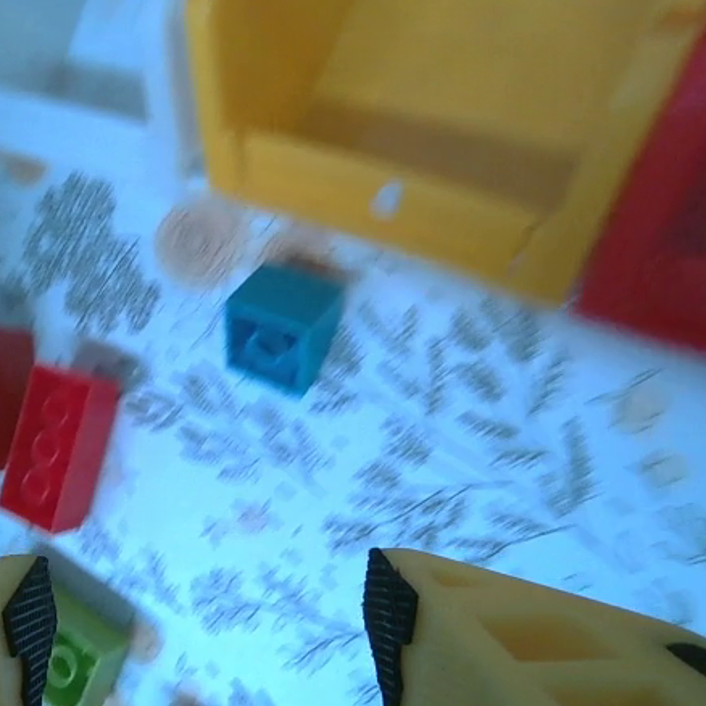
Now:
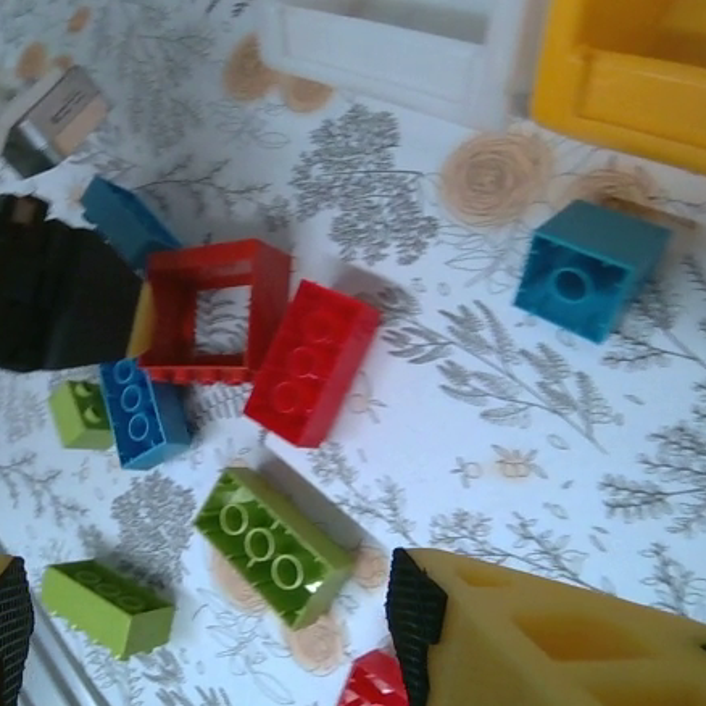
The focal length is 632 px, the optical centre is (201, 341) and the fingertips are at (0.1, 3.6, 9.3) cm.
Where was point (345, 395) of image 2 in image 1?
[100, 470]
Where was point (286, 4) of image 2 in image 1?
out of view
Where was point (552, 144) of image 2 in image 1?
[240, 208]
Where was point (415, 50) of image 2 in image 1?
[97, 128]
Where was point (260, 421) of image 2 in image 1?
[16, 512]
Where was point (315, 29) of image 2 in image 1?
[10, 106]
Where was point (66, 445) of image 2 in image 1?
out of view
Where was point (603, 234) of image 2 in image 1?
[285, 297]
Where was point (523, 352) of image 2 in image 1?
[246, 408]
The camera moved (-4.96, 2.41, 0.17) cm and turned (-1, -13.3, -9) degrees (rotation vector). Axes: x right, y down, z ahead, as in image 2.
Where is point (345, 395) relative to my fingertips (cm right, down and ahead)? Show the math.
In image 1: (100, 470)
Lens distortion: small
With the camera's turn undone = (100, 470) rotated by (1, 13.3, 9) degrees = (229, 451)
Shift in x = 229 - 345 = -116 px
Pixels from centre = 229 - 201 = 28 px
Depth = (focal length · move right - pixels from centre · move ahead) / shift = (632 · (-4.96) - 28 · 0.17) / (-116) = (-3134.72 - 4.76) / (-116) = -3139.48 / (-116) = 27.1 cm
Right of the camera = (x - centre x) · depth / focal length = (345 - 201) · 27.1 / 632 = 6.2 cm
Down from the camera = (y - centre y) · depth / focal length = (395 - 341) · 27.1 / 632 = 2.3 cm
Offset = (right, down, depth) - fingertips = (6.2, 2.3, 27.1) - (0.1, 3.6, 9.3) = (6.1, -1.3, 17.8) cm
Between the fingers? no
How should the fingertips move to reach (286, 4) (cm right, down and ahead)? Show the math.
In image 1: out of view, so can't triangulate
Depth by eye ≈ 26.8 cm
Right of the camera ≈ 3.6 cm
Down from the camera ≈ -14.5 cm
Offset = (right, down, depth) - fingertips = (3.6, -14.5, 26.8) - (0.1, 3.6, 9.3) = (3.5, -18.1, 17.5) cm
Between the fingers? no
